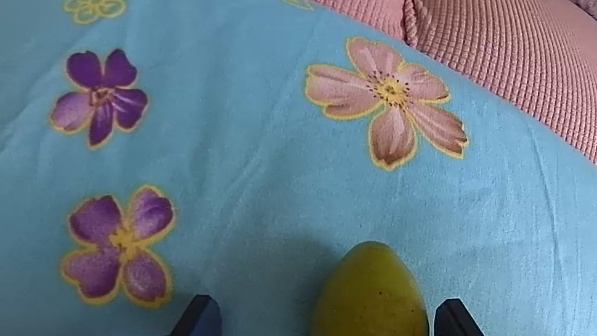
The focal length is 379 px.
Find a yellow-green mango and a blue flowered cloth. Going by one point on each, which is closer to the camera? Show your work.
Yellow-green mango: at (370, 331), depth ≈ 10.5 cm
Blue flowered cloth: at (256, 149), depth ≈ 14.4 cm
Depths: 10.5 < 14.4
Answer: yellow-green mango
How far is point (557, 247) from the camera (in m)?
0.181
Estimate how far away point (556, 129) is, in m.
0.279
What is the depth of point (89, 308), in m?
0.098
